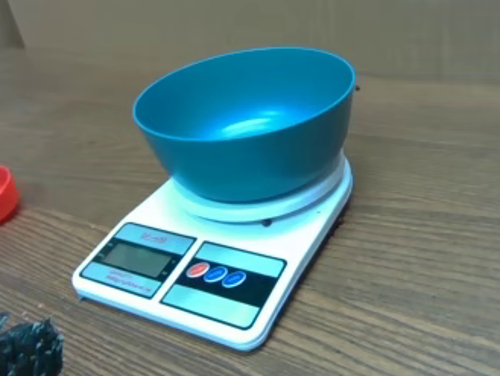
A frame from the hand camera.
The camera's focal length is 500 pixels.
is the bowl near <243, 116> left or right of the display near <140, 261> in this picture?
Right
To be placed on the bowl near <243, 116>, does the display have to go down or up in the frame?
Up
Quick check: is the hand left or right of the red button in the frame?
Right
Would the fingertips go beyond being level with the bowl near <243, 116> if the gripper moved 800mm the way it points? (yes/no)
Yes
